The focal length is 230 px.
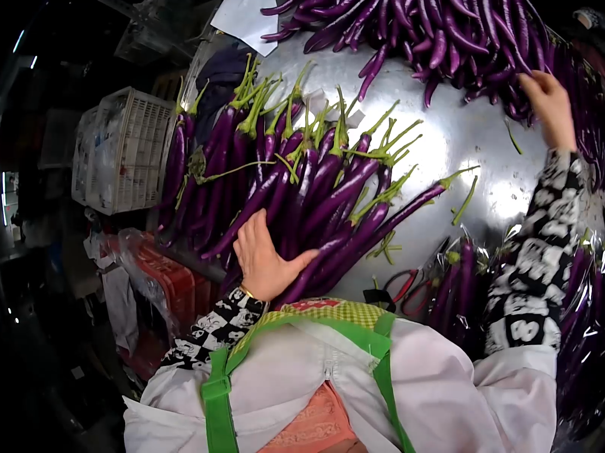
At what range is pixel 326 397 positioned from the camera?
0.16m

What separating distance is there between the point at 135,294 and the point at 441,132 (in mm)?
1201

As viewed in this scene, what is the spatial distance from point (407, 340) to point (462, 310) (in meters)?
0.23

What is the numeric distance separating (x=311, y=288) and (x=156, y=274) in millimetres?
449

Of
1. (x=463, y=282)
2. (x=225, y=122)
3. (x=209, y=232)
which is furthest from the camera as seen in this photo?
(x=209, y=232)

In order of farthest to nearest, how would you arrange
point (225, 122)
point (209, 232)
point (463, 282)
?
point (209, 232) → point (225, 122) → point (463, 282)

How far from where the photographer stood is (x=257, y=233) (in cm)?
38.3

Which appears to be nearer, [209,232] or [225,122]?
[225,122]

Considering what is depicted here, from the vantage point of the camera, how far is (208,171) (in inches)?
17.85

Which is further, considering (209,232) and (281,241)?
(209,232)

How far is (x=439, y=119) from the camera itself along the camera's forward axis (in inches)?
15.34

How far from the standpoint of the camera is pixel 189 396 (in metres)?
0.15

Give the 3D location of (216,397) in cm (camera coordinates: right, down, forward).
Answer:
(-7.9, 15.0, 15.3)

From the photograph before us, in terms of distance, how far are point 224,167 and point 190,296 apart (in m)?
0.45

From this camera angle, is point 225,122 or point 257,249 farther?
point 225,122

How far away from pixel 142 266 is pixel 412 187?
0.74 metres

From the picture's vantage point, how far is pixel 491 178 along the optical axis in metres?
0.38

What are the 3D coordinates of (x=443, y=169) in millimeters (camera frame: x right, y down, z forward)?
(288, -119, 405)

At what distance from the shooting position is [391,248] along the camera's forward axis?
0.45m

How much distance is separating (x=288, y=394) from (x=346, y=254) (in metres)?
0.29

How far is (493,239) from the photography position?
0.41 m

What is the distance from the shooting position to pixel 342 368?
183mm

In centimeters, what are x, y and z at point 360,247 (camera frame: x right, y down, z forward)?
(10.9, 3.9, 42.5)
